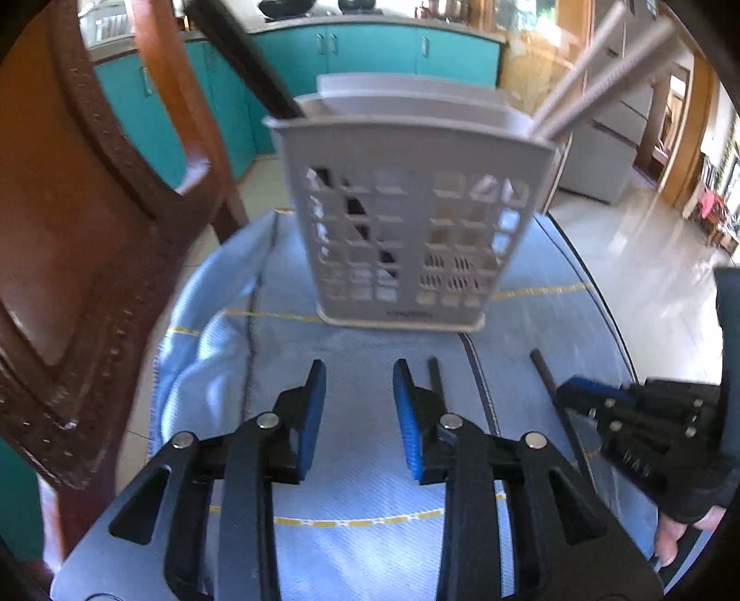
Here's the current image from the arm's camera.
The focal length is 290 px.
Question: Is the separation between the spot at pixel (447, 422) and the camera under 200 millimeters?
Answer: yes

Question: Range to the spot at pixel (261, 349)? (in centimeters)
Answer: approx. 20.7 centimeters

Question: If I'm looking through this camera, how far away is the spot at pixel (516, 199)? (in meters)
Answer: approx. 0.123 meters

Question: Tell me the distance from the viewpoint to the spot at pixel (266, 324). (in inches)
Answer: approx. 8.6 inches

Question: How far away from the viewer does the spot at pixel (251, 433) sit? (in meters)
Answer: approx. 0.070 meters

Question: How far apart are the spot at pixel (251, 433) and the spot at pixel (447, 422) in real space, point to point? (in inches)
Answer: approx. 2.2 inches

